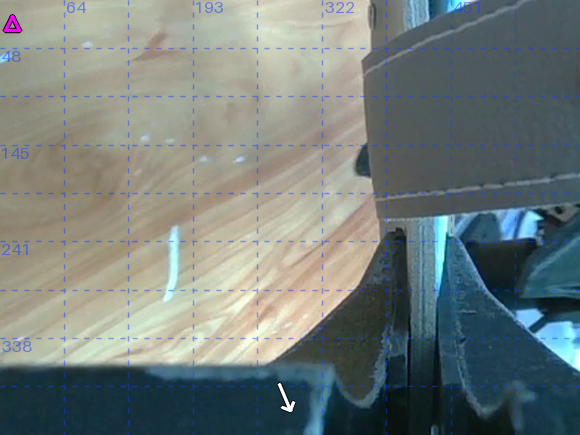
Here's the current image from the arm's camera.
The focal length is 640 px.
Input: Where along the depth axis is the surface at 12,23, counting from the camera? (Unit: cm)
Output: 25.9 cm
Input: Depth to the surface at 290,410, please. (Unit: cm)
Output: 3.4 cm
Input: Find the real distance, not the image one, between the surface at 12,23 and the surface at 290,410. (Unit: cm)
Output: 26.0 cm
